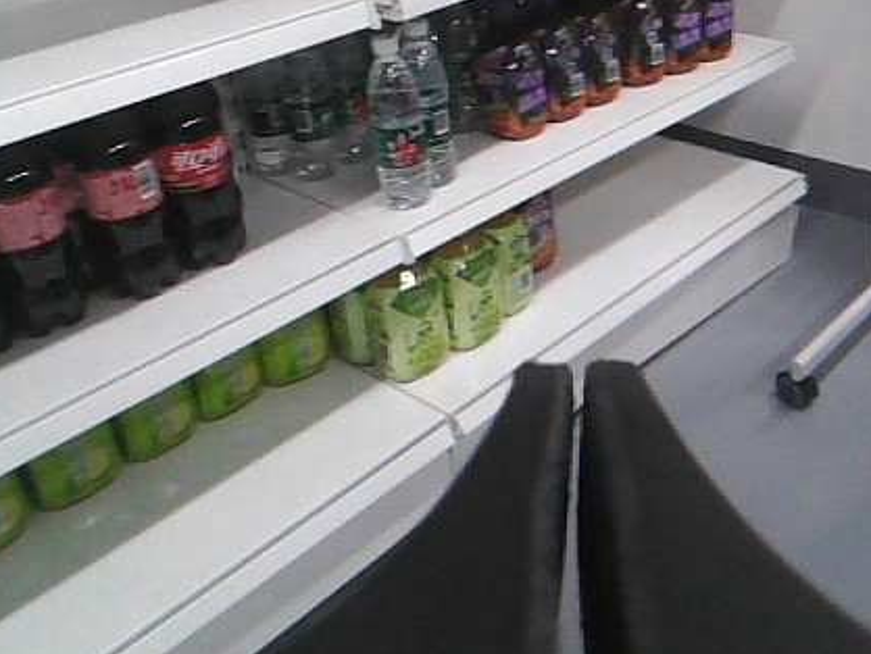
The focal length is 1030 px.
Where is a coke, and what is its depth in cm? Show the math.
Pixel: (192, 155)
Edges: (163, 183), (232, 169)
Span in the image = sqrt((232 - 163)**2 + (183 - 169)**2) = 70 px
True span ~ 7.5 cm
Distance = focal length * true span / span in the image = 1030 * 7.5 / 70 = 110.4 cm
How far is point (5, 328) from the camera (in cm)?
104.3
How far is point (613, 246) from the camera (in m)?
1.699
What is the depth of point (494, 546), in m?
0.078
